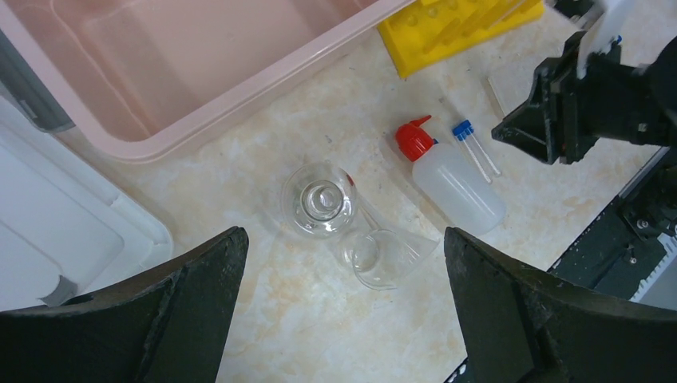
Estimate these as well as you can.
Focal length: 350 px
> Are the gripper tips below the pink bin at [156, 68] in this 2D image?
yes
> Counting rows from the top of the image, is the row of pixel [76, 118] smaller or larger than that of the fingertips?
smaller
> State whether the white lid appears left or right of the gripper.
left
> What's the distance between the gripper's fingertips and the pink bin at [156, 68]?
12.6 inches
